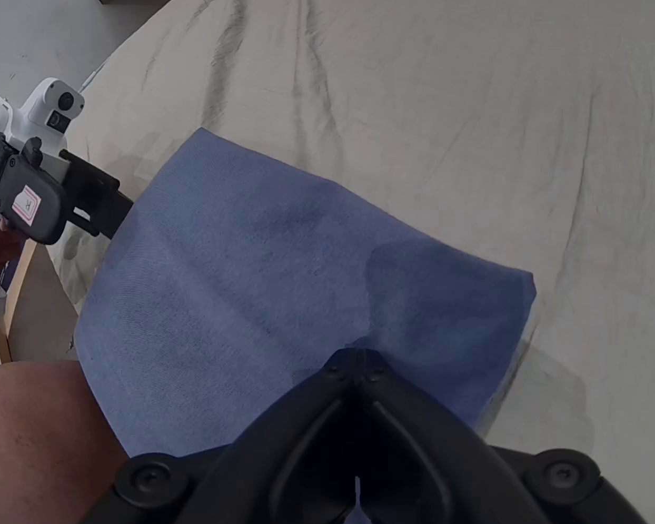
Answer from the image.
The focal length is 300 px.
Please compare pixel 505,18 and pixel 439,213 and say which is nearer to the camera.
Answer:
pixel 439,213
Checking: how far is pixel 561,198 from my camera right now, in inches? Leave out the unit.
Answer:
4.9
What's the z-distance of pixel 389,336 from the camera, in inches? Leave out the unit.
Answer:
4.9
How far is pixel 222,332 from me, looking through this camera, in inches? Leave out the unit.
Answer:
5.9
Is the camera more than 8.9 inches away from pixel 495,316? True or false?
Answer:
False.
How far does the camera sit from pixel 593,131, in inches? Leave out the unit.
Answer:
4.9
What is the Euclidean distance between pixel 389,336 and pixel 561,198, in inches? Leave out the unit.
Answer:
4.6
